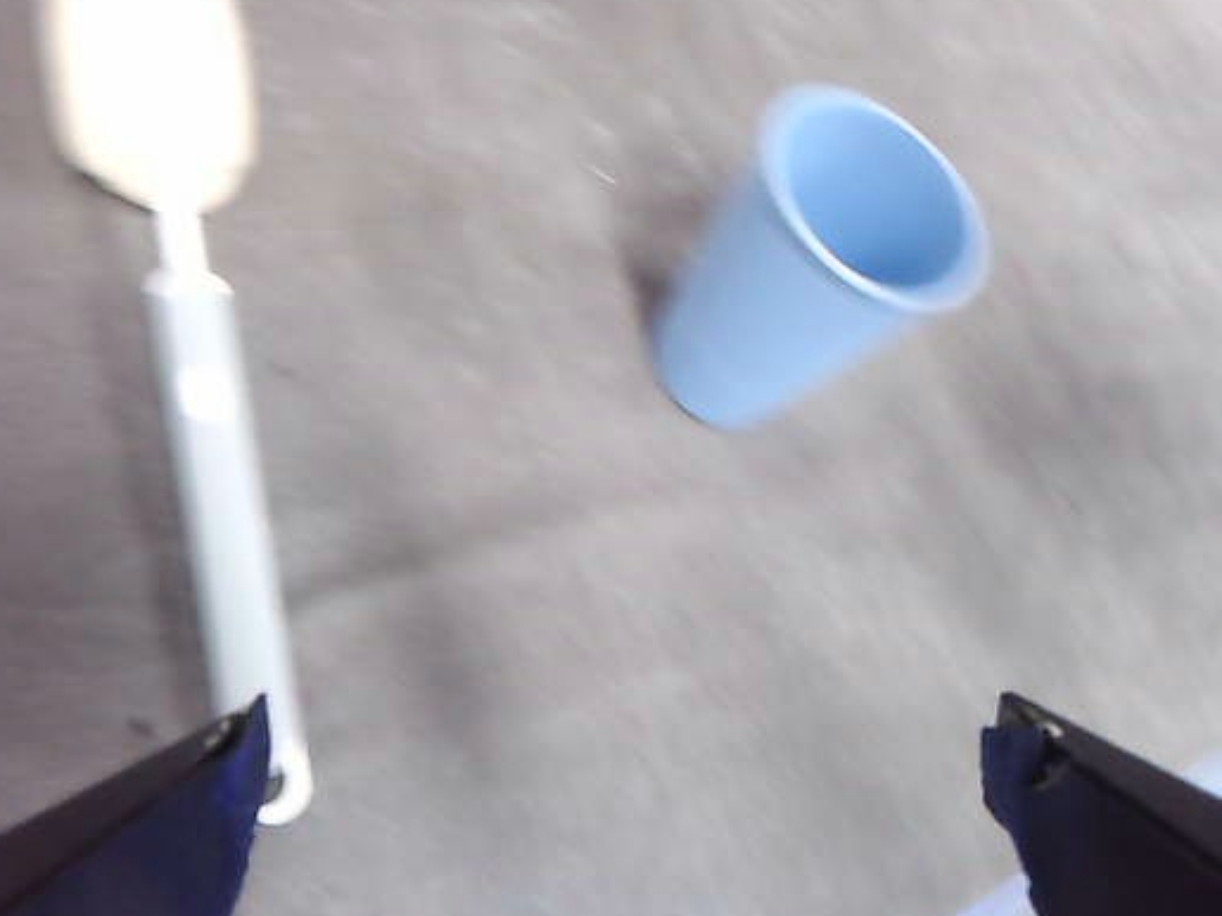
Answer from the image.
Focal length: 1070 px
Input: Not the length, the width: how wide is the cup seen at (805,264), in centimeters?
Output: That'd be about 7.5 cm.
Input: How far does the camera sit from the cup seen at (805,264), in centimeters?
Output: It's 33.5 cm away.
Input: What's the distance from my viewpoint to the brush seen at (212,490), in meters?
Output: Approximately 0.307 m.
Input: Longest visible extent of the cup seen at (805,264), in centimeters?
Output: I'd say 11.7 cm.
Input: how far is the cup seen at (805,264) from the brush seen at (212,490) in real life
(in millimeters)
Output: Best guess: 189 mm.
